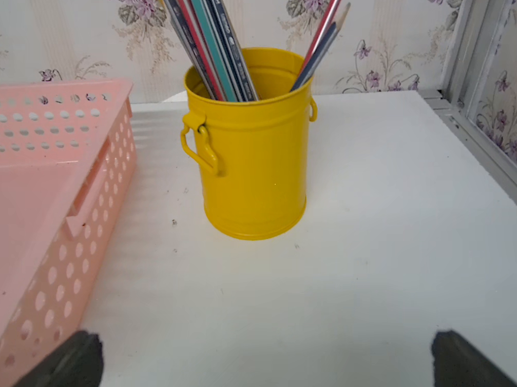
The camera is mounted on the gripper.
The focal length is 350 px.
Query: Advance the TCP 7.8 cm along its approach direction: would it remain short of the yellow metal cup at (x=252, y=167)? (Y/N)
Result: Y
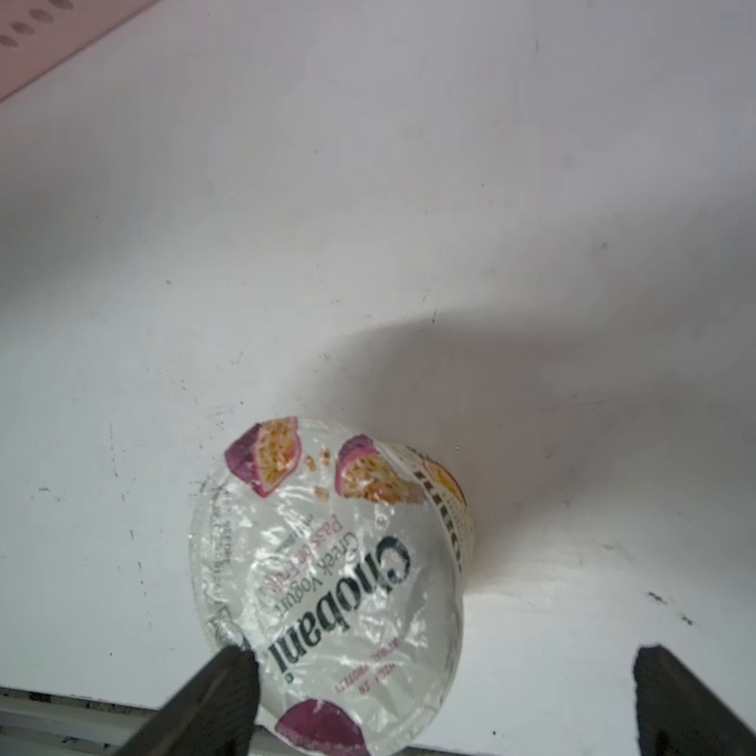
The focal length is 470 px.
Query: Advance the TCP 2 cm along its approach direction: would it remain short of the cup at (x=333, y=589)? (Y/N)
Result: Y
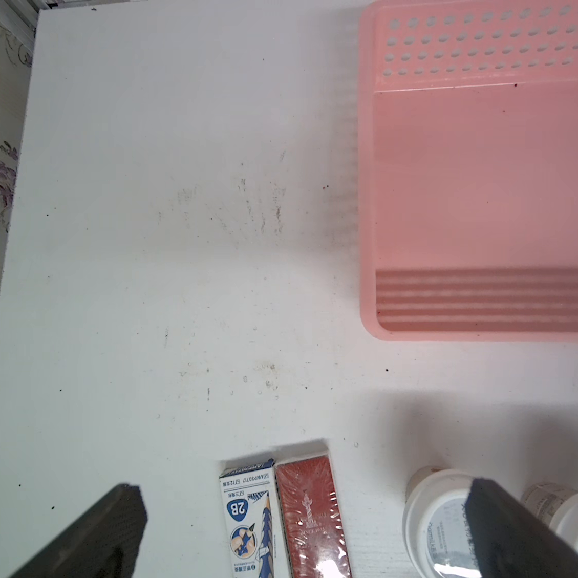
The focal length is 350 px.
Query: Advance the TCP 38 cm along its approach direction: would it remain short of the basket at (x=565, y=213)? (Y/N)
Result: N
